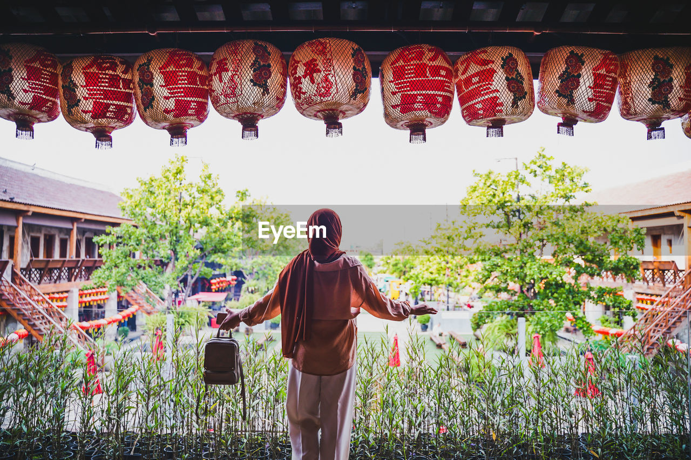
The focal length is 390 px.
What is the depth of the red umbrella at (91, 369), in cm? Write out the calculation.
Opposite edges: (86, 352), (95, 394)
True span: about 20.9 cm
Span in pixels = sqrt((95 - 86)^2 + (394 - 352)^2) = 43 px
Depth = focal length * true span / span in pixels = 390 * 20.9 / 43 = 189.6 cm
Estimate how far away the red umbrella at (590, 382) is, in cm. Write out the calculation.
Opposite edges: (589, 350), (578, 395)
True span: about 21.8 cm
Span in pixels = sqrt((589 - 578)^2 + (395 - 350)^2) = 46 px
Depth = focal length * true span / span in pixels = 390 * 21.8 / 46 = 184.8 cm
